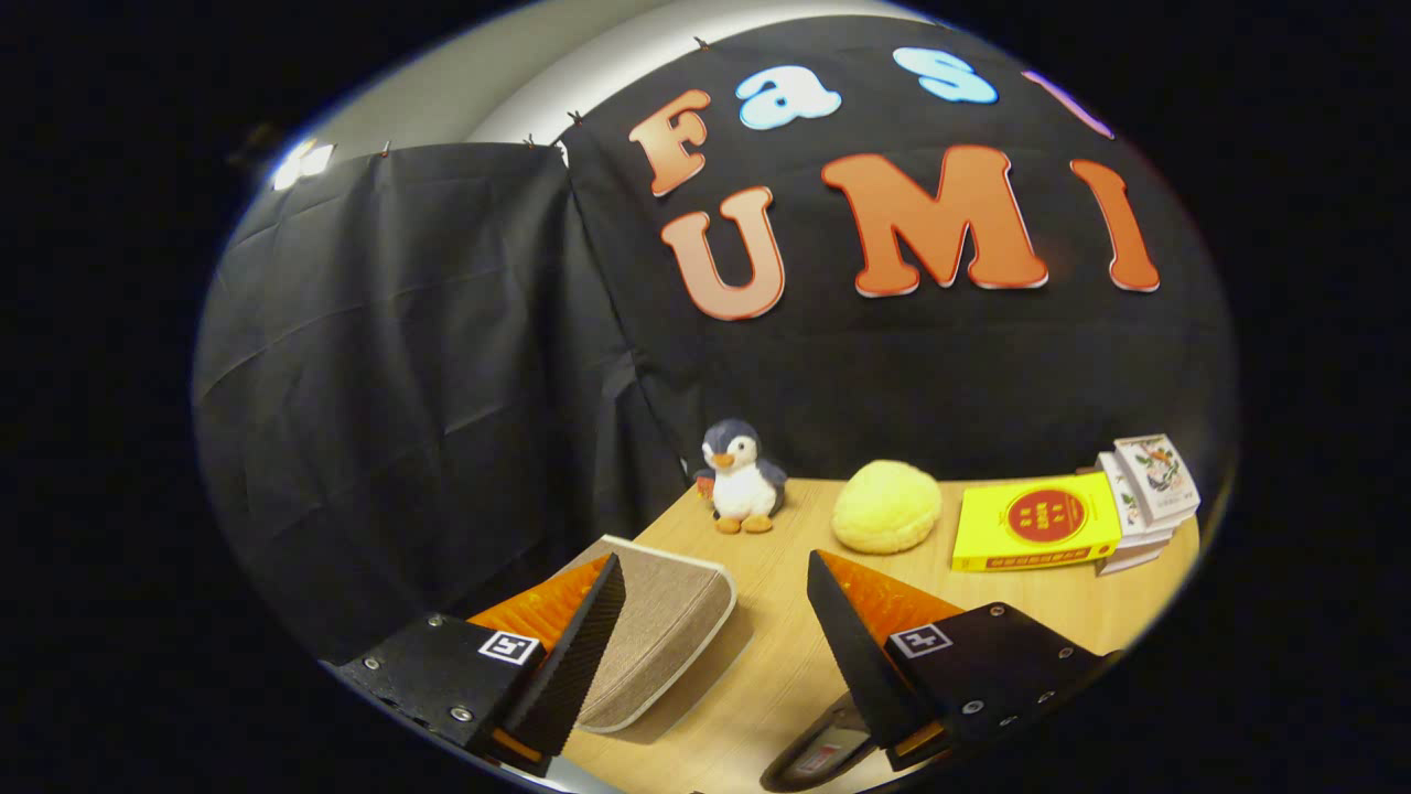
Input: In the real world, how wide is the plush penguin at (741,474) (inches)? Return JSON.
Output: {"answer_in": 4.8}
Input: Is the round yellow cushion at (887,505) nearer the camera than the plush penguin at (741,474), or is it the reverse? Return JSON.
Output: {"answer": "round yellow cushion"}
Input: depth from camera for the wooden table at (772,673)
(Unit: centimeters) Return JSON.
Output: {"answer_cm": 31.8}
